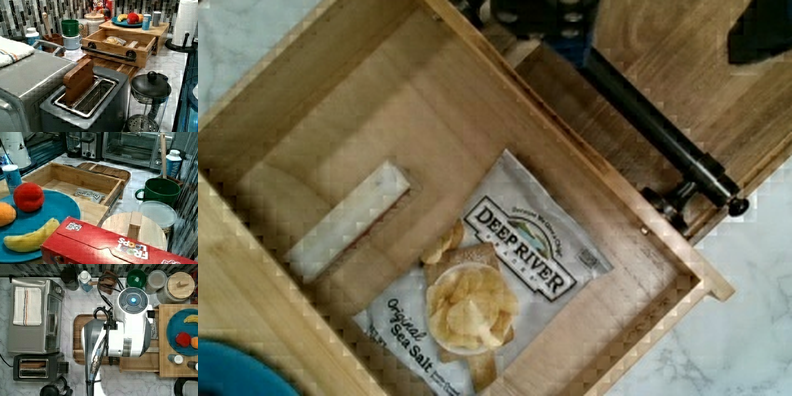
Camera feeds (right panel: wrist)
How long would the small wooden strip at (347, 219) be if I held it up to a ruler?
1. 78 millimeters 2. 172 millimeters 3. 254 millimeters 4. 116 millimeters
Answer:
4. 116 millimeters
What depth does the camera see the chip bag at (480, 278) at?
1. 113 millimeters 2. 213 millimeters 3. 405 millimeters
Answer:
3. 405 millimeters
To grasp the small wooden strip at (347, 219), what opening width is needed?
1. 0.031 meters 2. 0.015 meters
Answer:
1. 0.031 meters
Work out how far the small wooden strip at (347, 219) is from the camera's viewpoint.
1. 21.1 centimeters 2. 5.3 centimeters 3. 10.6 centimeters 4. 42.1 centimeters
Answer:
4. 42.1 centimeters
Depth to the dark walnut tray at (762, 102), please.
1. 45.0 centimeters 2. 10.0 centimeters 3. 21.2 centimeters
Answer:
1. 45.0 centimeters
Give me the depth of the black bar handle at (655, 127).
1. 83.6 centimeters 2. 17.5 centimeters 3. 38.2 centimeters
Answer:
3. 38.2 centimeters
